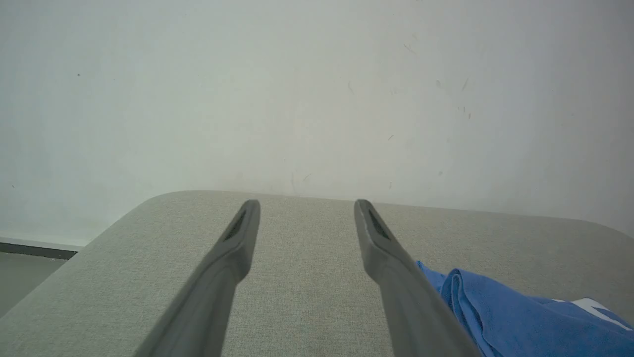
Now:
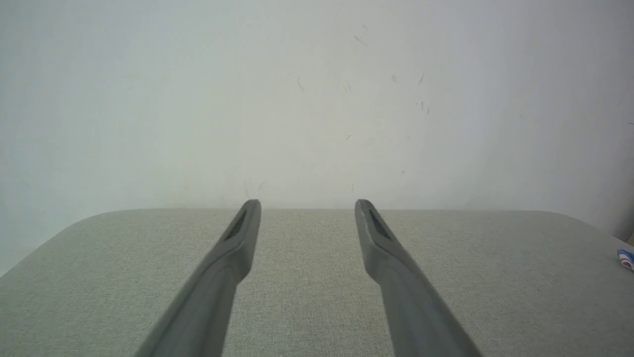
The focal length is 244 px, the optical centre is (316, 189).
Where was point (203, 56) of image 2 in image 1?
[268, 60]
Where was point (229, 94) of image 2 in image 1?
[286, 94]
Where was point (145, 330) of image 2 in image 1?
hidden
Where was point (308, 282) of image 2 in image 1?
[360, 255]
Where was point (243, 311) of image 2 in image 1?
[310, 271]
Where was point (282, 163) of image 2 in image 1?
[327, 159]
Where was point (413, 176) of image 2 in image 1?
[450, 177]
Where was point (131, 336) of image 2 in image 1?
hidden
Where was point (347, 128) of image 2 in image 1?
[391, 128]
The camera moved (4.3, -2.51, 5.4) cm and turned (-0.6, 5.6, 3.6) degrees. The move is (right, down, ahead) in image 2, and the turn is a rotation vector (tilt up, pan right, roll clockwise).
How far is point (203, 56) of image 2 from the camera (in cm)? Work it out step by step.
Same point in image 1: (268, 60)
Lens distortion: small
Without the rotation = (268, 60) rotated by (0.6, -5.6, -3.6) degrees = (234, 57)
Shift in x = 234 − 203 = 31 px
Pixels from centre = 234 − 316 = -82 px
Depth = (focal length × move right − pixels from centre × move ahead) ÷ shift = (244 × 4.3 − (-82) × 5.4) ÷ 31 = (1049.2 − (-442.8)) ÷ 31 = 1492 ÷ 31 = 48.1 cm
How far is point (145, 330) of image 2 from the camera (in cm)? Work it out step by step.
Same point in image 1: hidden, so can't triangulate
Depth ≈ 21.9 cm
